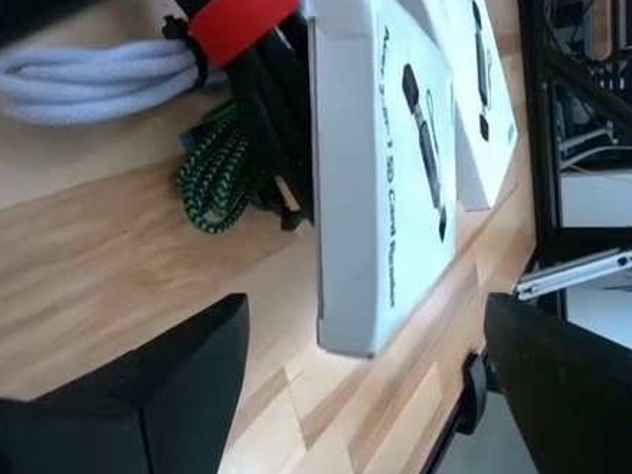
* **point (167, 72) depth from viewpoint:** 12.3 centimeters.
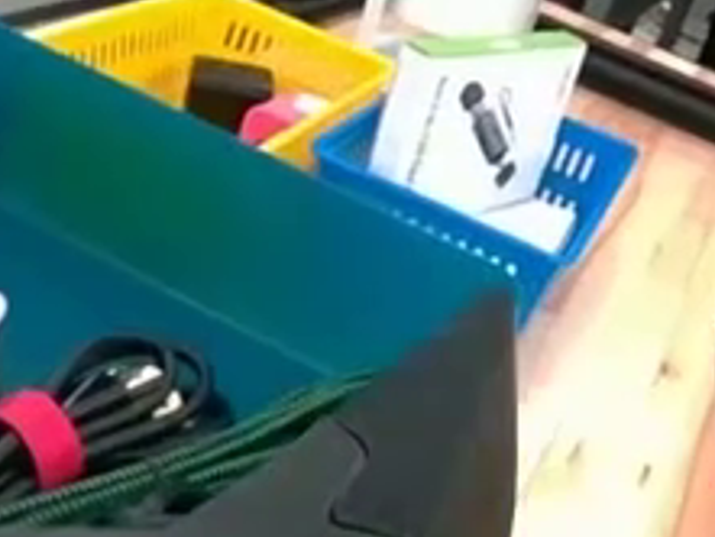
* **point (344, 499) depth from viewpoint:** 6.6 centimeters.
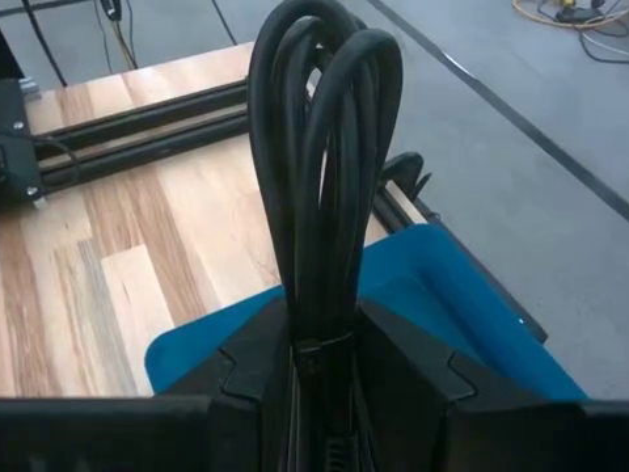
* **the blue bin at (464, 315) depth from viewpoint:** 37.7 centimeters.
